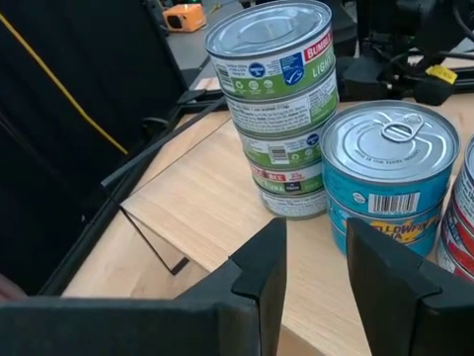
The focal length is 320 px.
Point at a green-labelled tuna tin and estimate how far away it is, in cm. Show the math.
Pixel: (269, 44)
Endpoints: (214, 65), (331, 36)
Span in pixels = sqrt((331 - 214)^2 + (65 - 36)^2) = 121 px
Real span: about 7.7 cm
Depth = focal length * real span / span in pixels = 320 * 7.7 / 121 = 20.4 cm
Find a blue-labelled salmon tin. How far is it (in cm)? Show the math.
Pixel: (390, 141)
Endpoints: (323, 159), (454, 159)
Span in pixels = 454 - 323 = 131 px
Real span: about 7.7 cm
Depth = focal length * real span / span in pixels = 320 * 7.7 / 131 = 18.8 cm
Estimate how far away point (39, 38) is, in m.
1.389
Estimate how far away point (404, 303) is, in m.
0.064
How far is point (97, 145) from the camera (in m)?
1.777
